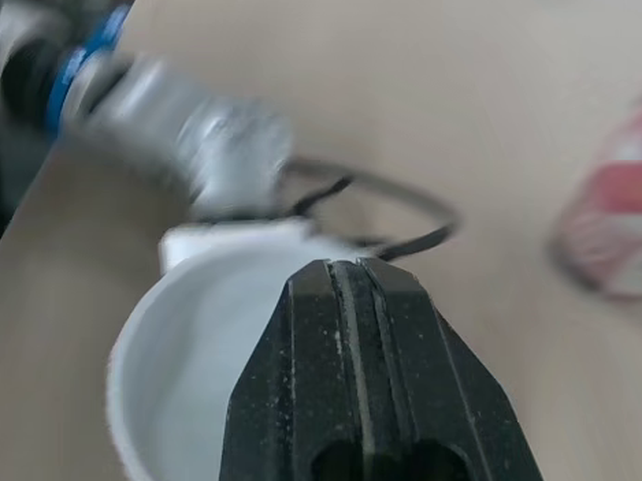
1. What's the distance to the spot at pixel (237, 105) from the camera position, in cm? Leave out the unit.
26.1
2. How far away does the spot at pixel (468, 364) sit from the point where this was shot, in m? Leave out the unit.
0.067
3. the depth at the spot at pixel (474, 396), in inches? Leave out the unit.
2.5
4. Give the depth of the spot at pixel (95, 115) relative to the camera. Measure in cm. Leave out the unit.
25.5
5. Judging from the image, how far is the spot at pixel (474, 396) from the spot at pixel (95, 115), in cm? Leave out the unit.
24.4
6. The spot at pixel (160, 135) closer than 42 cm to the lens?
yes
